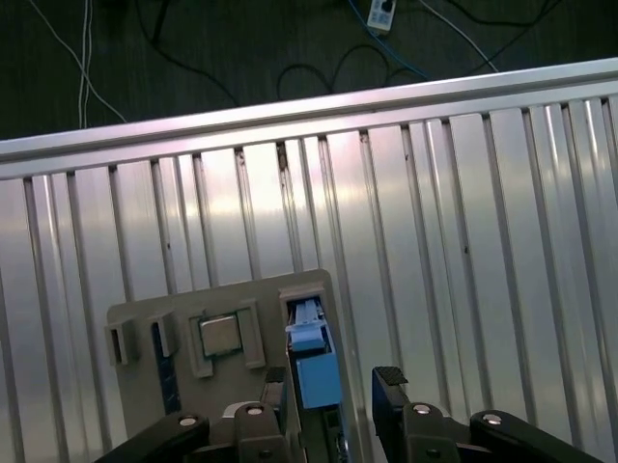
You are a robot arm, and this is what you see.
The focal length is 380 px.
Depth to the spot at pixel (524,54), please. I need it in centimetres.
approximately 123.2 cm
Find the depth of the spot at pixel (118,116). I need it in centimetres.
approximately 119.5 cm
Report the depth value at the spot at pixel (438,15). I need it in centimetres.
approximately 122.1 cm
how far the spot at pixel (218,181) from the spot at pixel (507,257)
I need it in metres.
approximately 0.285 m
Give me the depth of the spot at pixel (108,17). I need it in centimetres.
approximately 120.0 cm
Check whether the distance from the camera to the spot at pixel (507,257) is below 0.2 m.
no
